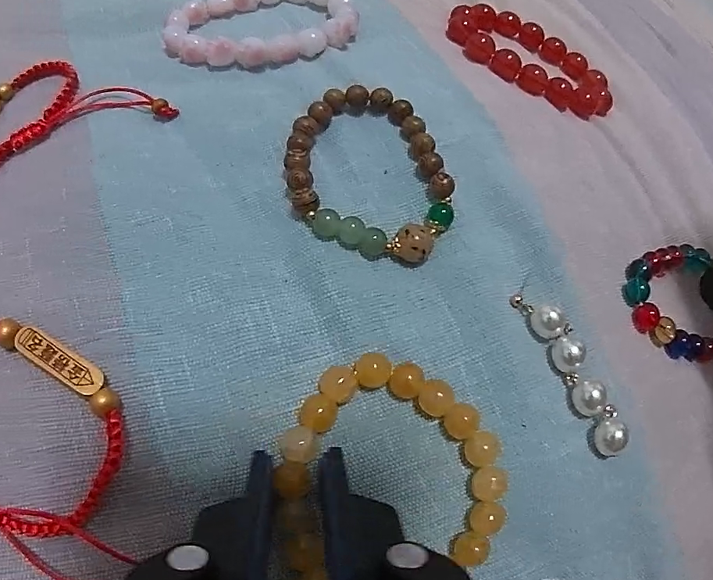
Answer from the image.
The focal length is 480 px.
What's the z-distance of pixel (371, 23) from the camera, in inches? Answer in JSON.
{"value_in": 7.7}
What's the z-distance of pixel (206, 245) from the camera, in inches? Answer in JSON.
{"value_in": 5.3}
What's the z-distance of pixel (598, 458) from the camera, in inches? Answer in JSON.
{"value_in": 5.1}
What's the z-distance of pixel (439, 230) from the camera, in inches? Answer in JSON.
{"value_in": 5.8}
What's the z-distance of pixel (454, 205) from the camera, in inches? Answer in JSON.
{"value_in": 6.1}
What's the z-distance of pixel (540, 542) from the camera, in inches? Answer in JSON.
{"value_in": 4.6}
